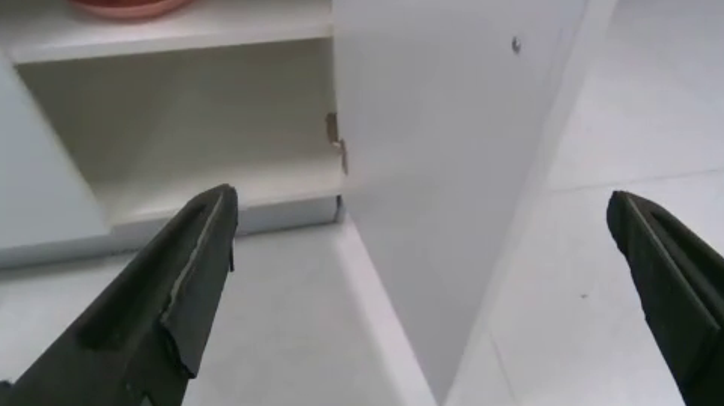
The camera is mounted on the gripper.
Looking through the camera, the spot at (577, 23) is about 236 millimeters away.
In the real scene, the spot at (241, 266) and the spot at (234, 394) are separated by 218 millimeters, point to point.
Of the spot at (167, 32) and the spot at (241, 266), the more remote from the camera is the spot at (241, 266).
Between the spot at (688, 93) and the spot at (650, 172), the distance is 331 millimeters.
Along the depth axis, the spot at (688, 93) lies beyond the spot at (234, 394) by 456 millimeters.
